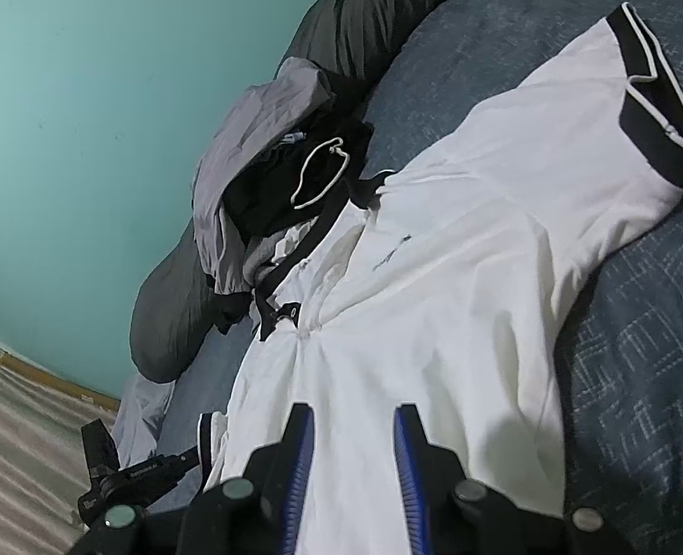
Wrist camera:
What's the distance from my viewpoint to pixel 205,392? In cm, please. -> About 77.2cm
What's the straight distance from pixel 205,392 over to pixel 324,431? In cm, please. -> About 60.3cm
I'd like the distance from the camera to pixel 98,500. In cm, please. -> About 30.1cm
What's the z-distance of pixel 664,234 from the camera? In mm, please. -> About 114mm
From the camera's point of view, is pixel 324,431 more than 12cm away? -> Yes
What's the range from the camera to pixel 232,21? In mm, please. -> About 893mm
